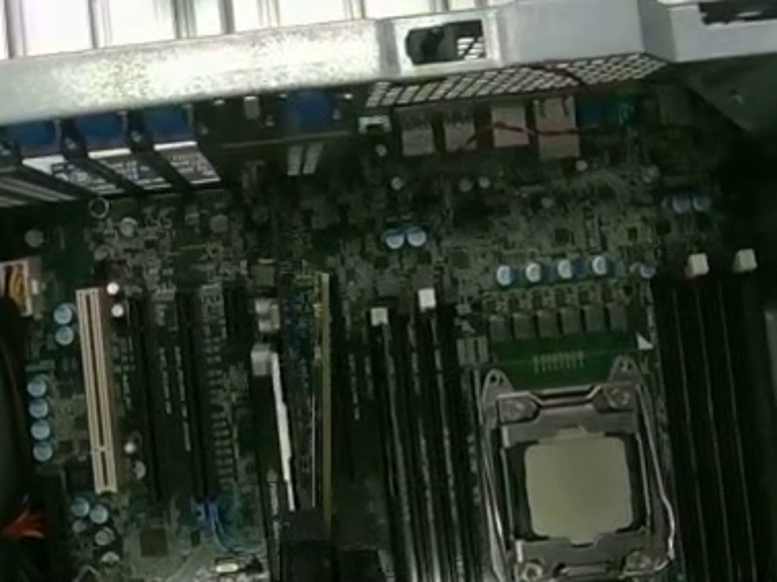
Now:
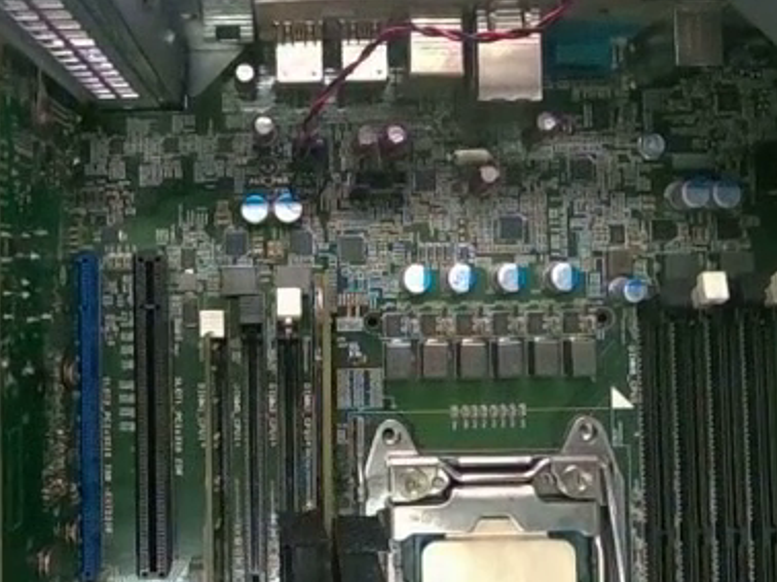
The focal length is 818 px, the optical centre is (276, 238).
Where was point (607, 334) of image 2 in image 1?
[631, 300]
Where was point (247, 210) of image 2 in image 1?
[389, 240]
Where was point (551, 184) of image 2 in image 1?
[586, 204]
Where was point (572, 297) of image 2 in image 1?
[606, 278]
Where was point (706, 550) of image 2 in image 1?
[708, 436]
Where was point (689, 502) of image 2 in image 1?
[695, 406]
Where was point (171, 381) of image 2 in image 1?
[346, 357]
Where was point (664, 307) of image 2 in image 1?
[667, 279]
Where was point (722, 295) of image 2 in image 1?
[704, 269]
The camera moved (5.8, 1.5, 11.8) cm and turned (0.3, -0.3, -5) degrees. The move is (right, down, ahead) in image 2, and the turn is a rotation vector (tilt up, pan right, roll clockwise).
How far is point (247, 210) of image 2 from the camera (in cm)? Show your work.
In image 1: (389, 240)
Lens distortion: small
With the camera's turn undone = (389, 240) rotated by (-0.3, 0.3, 5) degrees = (393, 254)
Shift in x = 393 - 247 = 146 px
Pixels from centre = 393 - 276 = 117 px
Depth = (focal length × move right - pixels from centre × move ahead) / shift = (818 × 5.8 - 117 × 11.8) / 146 = (4744.4 - 1380.6) / 146 = 3363.8 / 146 = 23.0 cm
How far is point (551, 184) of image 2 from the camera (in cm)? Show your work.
In image 1: (586, 204)
Lens distortion: small
With the camera's turn undone = (586, 204) rotated by (-0.3, 0.3, 5) degrees = (592, 236)
Shift in y = 236 - 184 = 52 px
Pixels from centre = 236 - 238 = -2 px
Depth = (focal length × move down - pixels from centre × move ahead) / shift = (818 × 1.5 - (-2) × 11.8) / 52 = (1227 - (-23.6)) / 52 = 1250.6 / 52 = 24.0 cm
